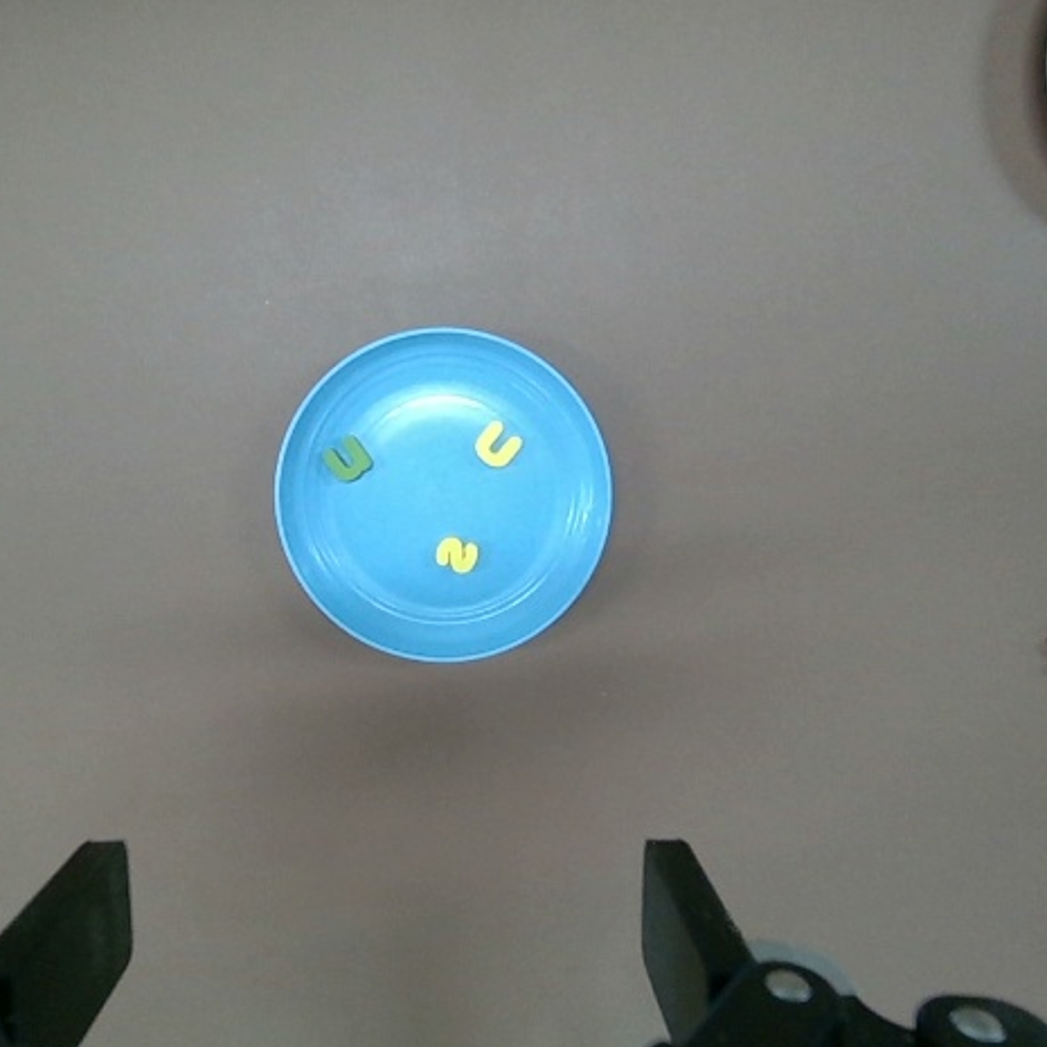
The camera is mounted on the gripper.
Is the blue plate's width under 30 centimeters? True or false?
true

